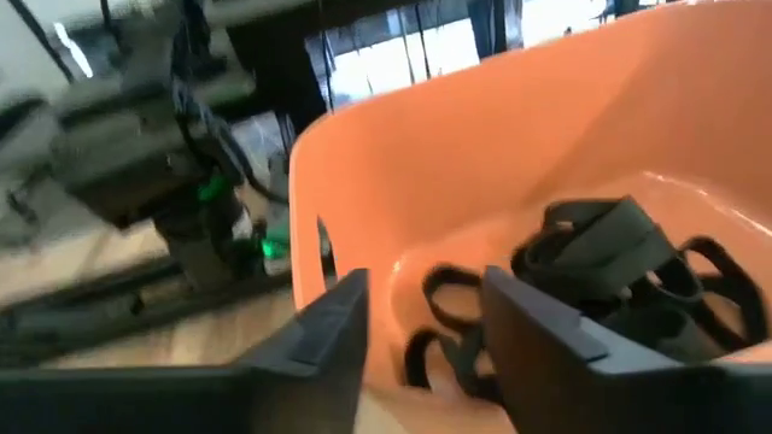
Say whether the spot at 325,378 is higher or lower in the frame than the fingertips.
lower
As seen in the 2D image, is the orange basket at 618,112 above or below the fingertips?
above
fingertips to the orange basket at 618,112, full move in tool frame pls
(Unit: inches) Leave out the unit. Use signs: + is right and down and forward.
(+5.6, -1.1, +7.0)
